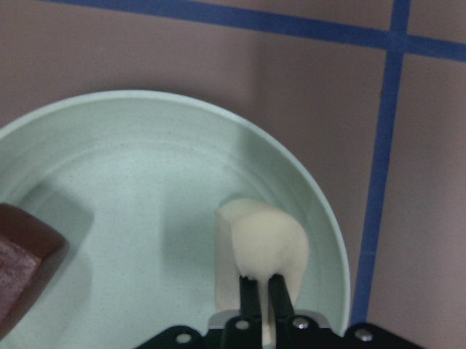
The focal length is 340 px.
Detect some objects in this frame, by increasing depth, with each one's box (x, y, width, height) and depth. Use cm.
dark red block: [0, 204, 68, 136], 13.3 cm
light green plate: [0, 91, 350, 258], 16.9 cm

